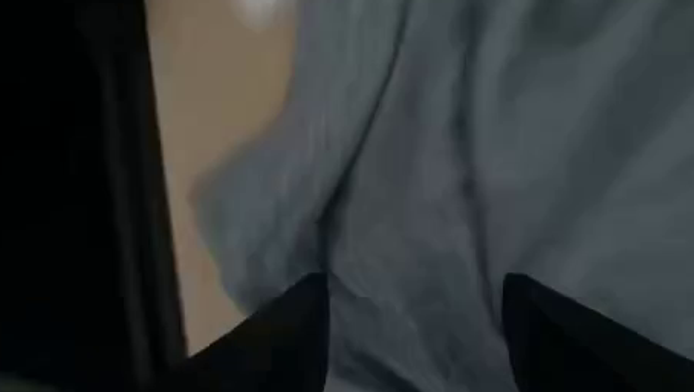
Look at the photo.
Q: Estimate, in the real 3D scene, the distance from the surface at [201, 26] to the surface at [101, 117].
A: around 45 mm
Q: Find the depth of the surface at [237, 123].
A: around 153 mm
Q: The surface at [532, 233] and the surface at [201, 26]: which one is nearer to the camera?
A: the surface at [532, 233]
